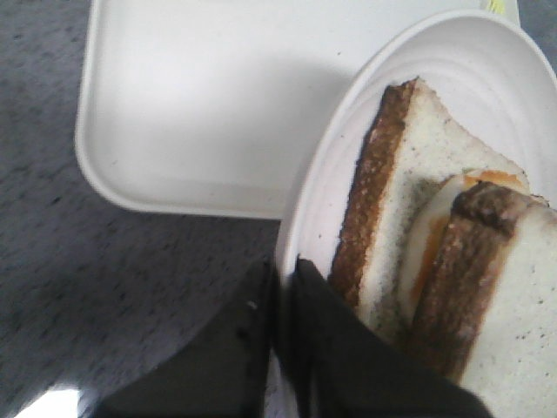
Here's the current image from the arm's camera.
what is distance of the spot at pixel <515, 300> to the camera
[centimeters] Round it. 15
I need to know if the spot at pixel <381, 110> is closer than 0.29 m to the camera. Yes
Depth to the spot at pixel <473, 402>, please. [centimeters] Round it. 6
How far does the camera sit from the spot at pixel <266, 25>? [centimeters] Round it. 28
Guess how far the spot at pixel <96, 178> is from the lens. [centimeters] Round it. 20
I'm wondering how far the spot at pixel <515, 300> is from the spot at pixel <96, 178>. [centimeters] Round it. 18
